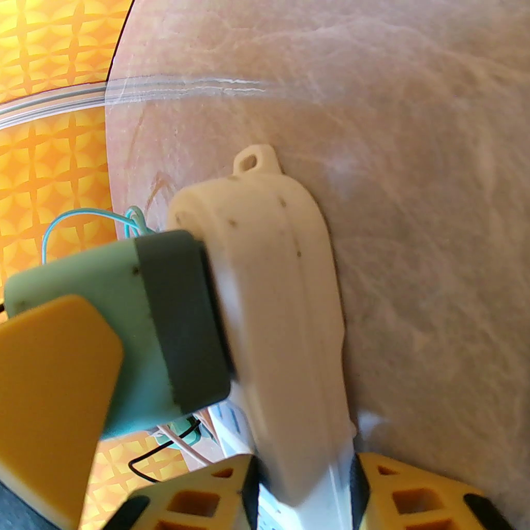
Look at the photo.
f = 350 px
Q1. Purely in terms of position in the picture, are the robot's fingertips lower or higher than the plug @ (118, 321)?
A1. lower

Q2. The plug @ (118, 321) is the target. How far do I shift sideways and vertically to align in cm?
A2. left: 3.6 cm, up: 5.0 cm

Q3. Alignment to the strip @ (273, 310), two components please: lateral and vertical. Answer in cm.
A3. left: 0.7 cm, up: 4.6 cm

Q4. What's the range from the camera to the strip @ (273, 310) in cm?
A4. 7.3 cm

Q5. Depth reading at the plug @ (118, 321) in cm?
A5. 6.1 cm

